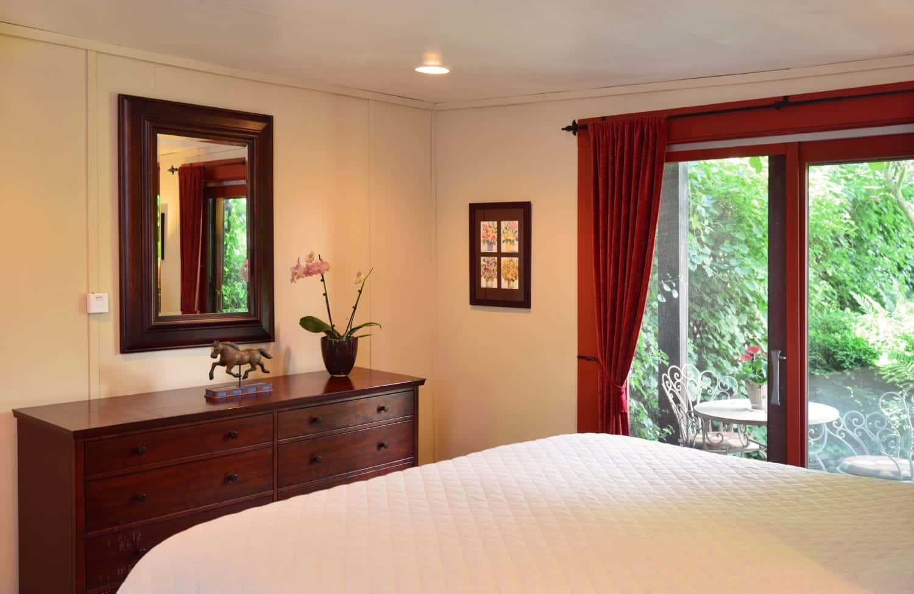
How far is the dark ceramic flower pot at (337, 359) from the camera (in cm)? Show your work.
Edges: (339, 338), (339, 377)
Actual span ≈ 19.3 cm
Apparent span = 377 - 338 = 39 px
Focal length ≈ 790 px
Depth = focal length × actual span / apparent span = 790 × 19.3 / 39 = 390.9 cm
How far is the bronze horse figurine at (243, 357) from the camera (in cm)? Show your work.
Edges: (210, 356), (272, 358)
Actual span ≈ 27.7 cm
Apparent span = √((272 - 210)² + (358 - 356)²) = 62 px
Depth = focal length × actual span / apparent span = 790 × 27.7 / 62 = 353.0 cm
